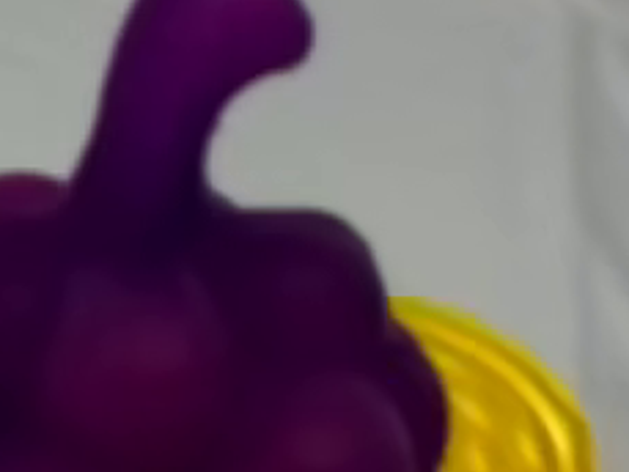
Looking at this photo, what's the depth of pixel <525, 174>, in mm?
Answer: Maybe 432 millimetres.
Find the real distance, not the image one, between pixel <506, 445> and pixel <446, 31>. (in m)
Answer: Roughly 0.205 metres in a straight line.
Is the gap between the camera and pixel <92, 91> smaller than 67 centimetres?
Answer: Yes.
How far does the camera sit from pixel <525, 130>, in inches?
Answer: 17.2 inches or so.
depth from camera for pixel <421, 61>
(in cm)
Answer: It's 43.2 centimetres away.
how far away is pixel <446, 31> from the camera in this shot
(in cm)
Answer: The camera is 44.2 centimetres from pixel <446, 31>.
